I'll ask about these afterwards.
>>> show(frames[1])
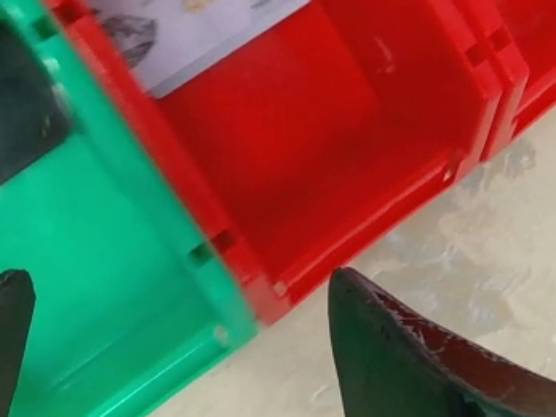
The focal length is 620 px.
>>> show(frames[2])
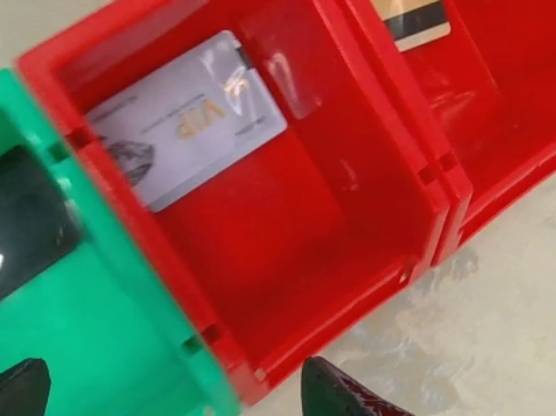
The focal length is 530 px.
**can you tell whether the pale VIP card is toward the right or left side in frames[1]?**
left

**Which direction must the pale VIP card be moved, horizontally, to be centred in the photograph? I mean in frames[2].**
right

